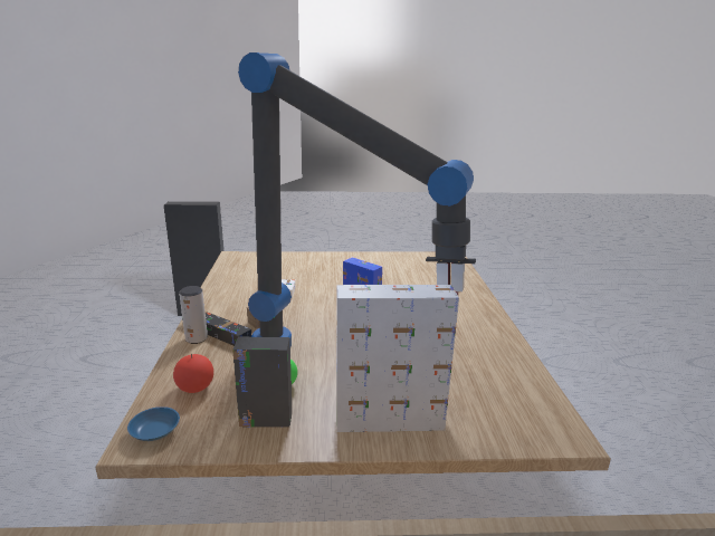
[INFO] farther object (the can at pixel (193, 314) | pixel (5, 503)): Pixel (5, 503)
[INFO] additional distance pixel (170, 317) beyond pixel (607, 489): 104 centimeters
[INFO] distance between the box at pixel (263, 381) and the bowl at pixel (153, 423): 23 centimeters
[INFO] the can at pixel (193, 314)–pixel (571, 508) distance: 131 centimeters
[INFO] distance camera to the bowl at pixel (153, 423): 92 centimeters
